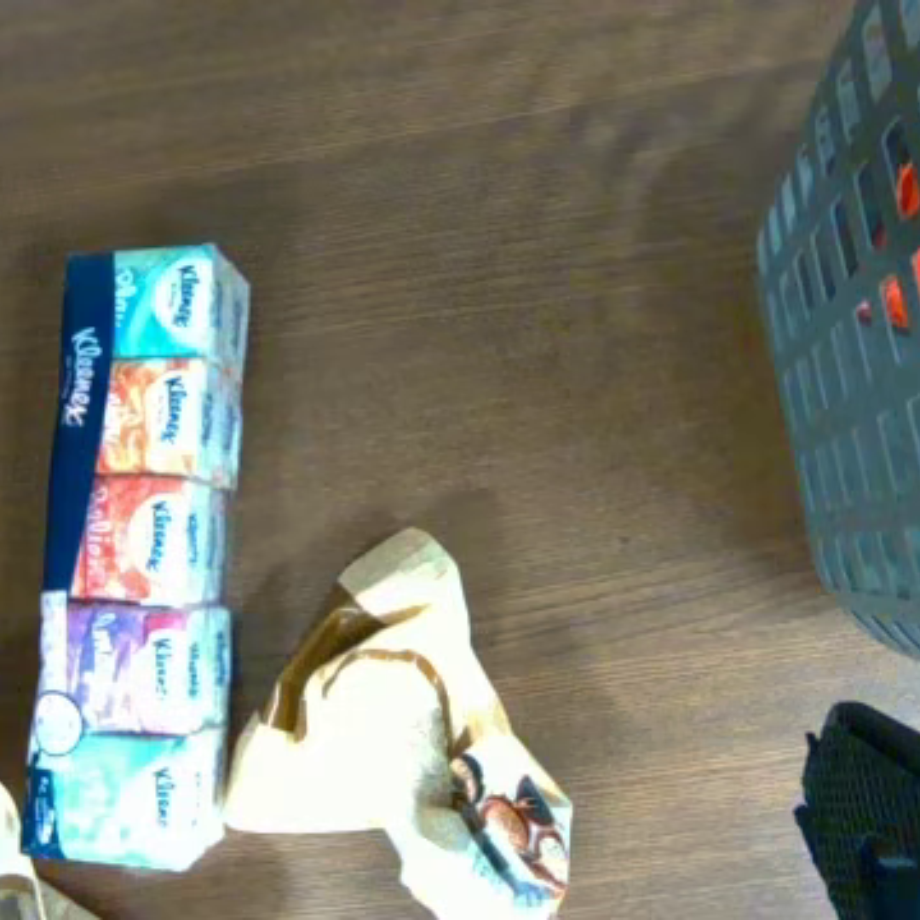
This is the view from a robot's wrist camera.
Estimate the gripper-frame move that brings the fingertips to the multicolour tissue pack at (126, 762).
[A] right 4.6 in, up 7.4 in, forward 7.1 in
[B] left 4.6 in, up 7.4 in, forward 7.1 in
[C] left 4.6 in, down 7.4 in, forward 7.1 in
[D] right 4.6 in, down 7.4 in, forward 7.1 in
[C]

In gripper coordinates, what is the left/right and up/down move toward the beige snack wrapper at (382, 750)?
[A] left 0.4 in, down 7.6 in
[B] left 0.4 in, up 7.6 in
[A]

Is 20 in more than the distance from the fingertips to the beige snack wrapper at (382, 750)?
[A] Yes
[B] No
[A]

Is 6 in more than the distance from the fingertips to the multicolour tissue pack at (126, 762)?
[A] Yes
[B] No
[B]

